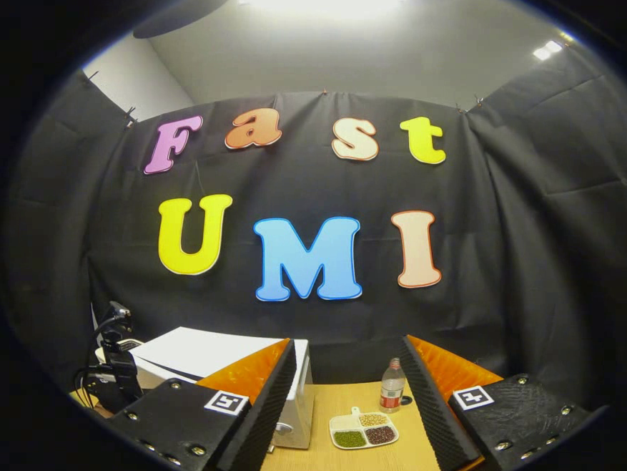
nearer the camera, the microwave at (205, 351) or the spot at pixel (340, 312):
The microwave at (205, 351).
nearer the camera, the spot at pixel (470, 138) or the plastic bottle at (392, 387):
The plastic bottle at (392, 387).
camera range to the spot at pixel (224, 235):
30in.
